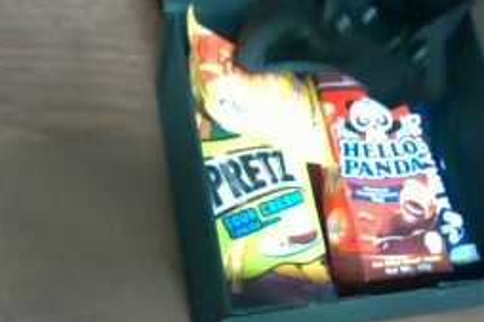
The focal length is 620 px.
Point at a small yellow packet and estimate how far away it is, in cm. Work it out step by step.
Pixel: (265, 109)
Endpoints: (188, 56), (328, 143)
Size in pixels = sqrt((328 - 188)**2 + (143 - 56)**2) = 165 px
True size ~ 9.8 cm
Distance from the camera = focal length * true size / size in pixels = 620 * 9.8 / 165 = 36.8 cm
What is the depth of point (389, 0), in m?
0.25
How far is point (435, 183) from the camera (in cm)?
38.2
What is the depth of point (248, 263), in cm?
35.9
